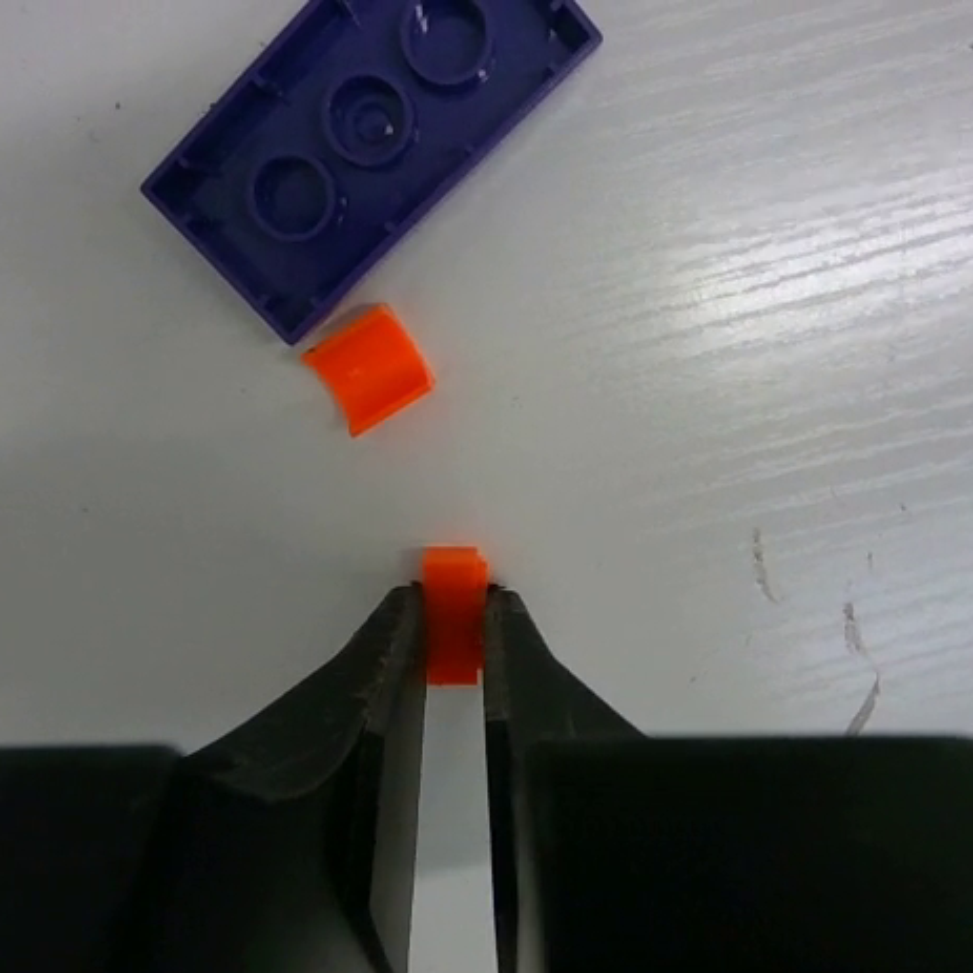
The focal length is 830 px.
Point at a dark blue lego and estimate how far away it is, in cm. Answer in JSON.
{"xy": [375, 99], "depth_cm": 12.2}
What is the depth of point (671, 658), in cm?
15.3
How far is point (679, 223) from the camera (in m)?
0.132
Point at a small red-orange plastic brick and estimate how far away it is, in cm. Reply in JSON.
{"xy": [454, 572], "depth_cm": 14.4}
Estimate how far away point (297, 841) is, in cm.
5.4
